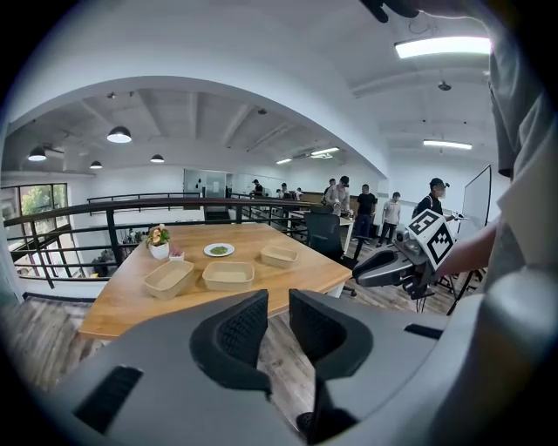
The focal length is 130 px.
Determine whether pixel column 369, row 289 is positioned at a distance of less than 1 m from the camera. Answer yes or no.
no
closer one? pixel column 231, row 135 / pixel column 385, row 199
pixel column 385, row 199
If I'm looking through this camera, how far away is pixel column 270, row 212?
3.27 m
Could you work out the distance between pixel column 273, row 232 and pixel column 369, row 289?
1.72 m
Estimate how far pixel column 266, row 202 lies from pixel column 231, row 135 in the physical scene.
4.59 m
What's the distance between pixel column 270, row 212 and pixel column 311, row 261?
2.68 m
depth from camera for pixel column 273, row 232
1.10 m
